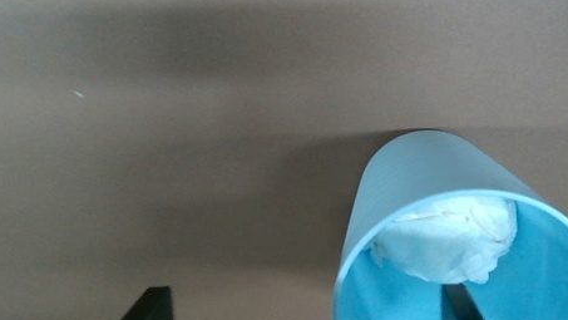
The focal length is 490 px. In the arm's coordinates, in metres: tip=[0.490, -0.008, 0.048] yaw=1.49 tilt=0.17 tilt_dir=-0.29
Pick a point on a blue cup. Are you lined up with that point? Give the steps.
Blue cup: at (544, 294)
Going straight down, the gripper lands at: (318, 217)
Offset right in the image ~ 0.076 m
Offset up in the image ~ 0.006 m (measured parallel to the ground, though from here the point appears below the landing spot)
Image right, in the arm's axes = (cos(yaw), sin(yaw)) = (cos(1.49), sin(1.49)) = (0.081, 0.997)
Image up, in the arm's axes = (-sin(yaw), cos(yaw)) = (-0.997, 0.081)
Move = offset right * image right + offset up * image up = 0.076 * (0.081, 0.997) + 0.006 * (-0.997, 0.081) = (0.000, 0.076) m
Target = tip + move = (0.490, -0.008) + (0.000, 0.076) = (0.490, 0.068) m
Length of the move = sqrt(0.000**2 + 0.076**2) = 0.076 m
Lined up (within 0.02 m)? 0.076 >= 0.02, so no
